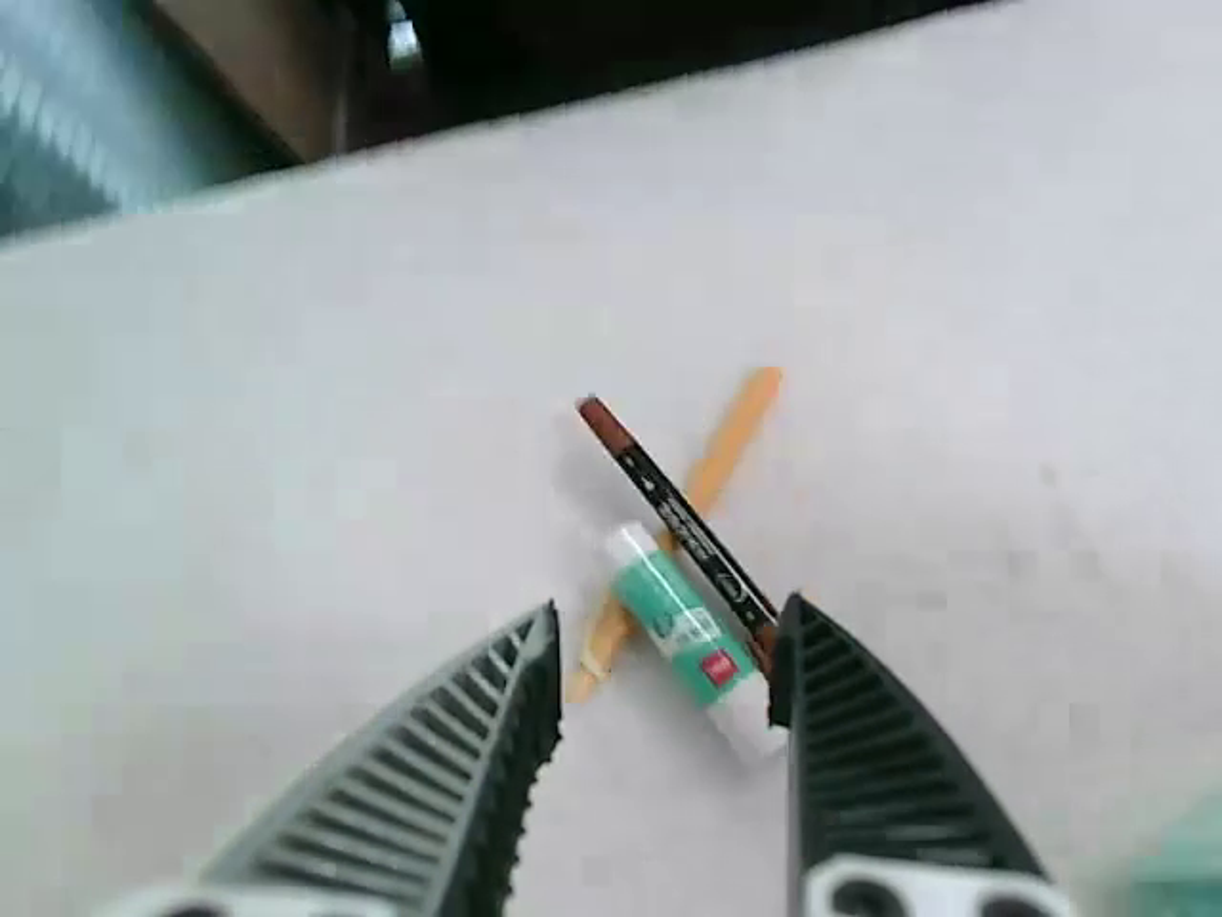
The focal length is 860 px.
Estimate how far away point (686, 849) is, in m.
0.242
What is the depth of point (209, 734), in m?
0.286
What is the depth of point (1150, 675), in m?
0.244
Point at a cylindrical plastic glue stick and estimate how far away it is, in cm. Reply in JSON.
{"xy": [718, 673], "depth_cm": 23.9}
